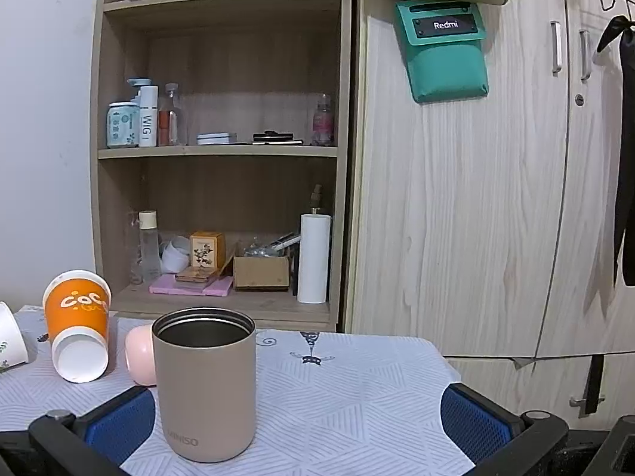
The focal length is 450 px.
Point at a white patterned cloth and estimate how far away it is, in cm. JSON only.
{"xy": [350, 413], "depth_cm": 38.9}
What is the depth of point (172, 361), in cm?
28.8
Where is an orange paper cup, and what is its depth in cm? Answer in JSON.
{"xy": [77, 324], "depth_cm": 40.6}
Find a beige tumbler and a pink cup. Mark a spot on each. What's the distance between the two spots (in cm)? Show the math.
Beige tumbler: at (205, 384), depth ≈ 29.0 cm
Pink cup: at (139, 362), depth ≈ 39.4 cm
Offset across the image ≈ 8.5 cm
Depth offset = 39.4 − 29.0 = 10.4 cm
Distance = √(offset across the image² + depth offset²) = √(8.5² + 10.4²) = 13.4 cm
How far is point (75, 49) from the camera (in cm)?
102.8
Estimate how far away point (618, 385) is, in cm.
80.0
